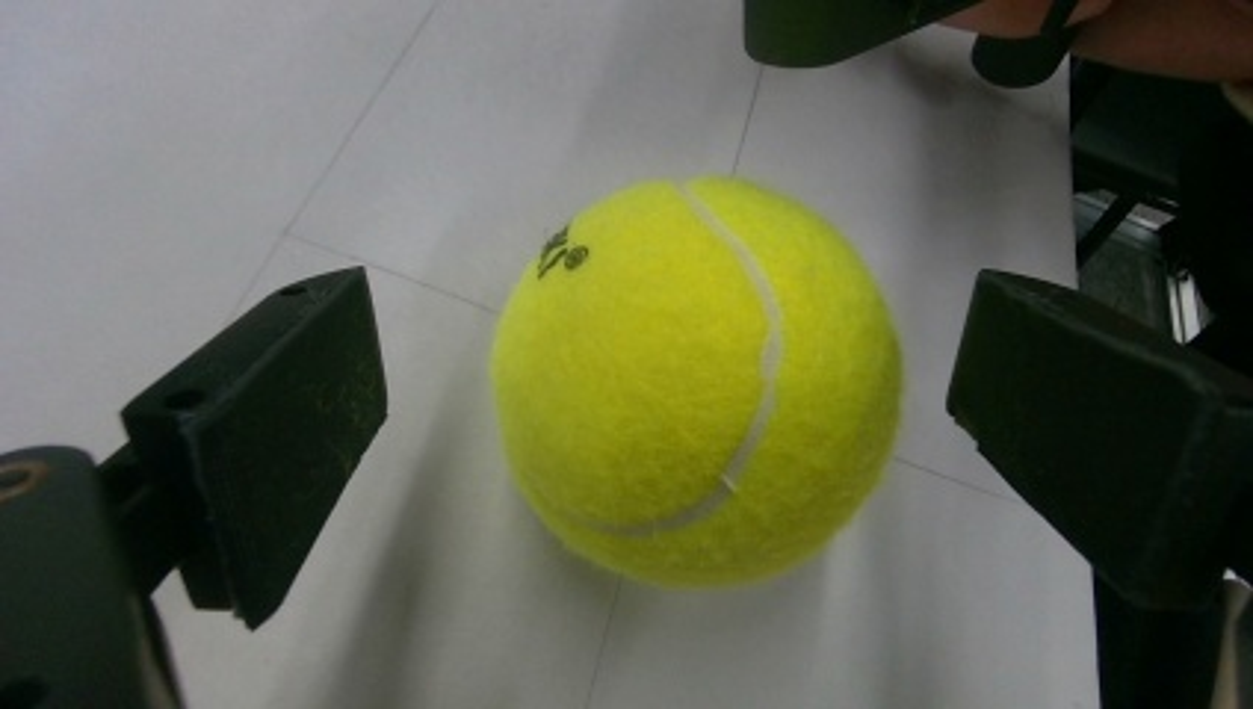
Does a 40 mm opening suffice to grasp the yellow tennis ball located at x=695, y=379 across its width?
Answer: Nope
